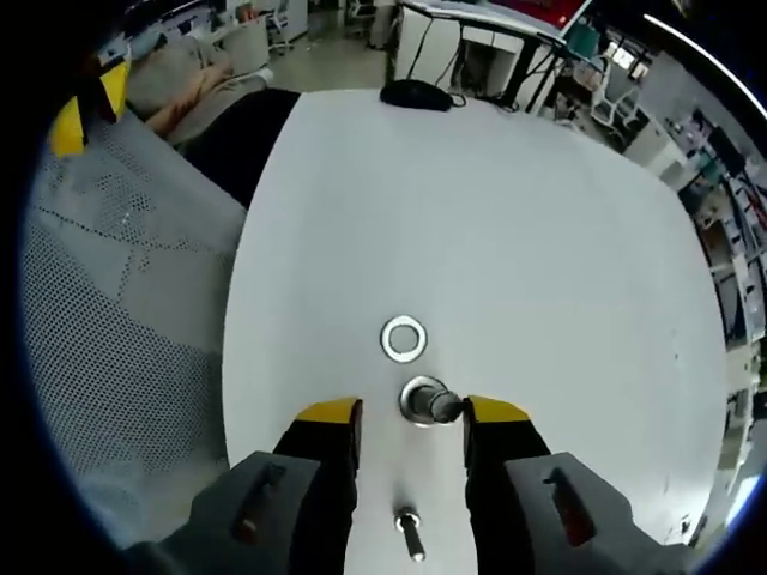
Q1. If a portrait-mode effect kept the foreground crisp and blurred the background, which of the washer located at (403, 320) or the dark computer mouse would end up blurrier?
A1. the dark computer mouse

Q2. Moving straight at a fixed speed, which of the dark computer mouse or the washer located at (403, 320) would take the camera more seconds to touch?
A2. the dark computer mouse

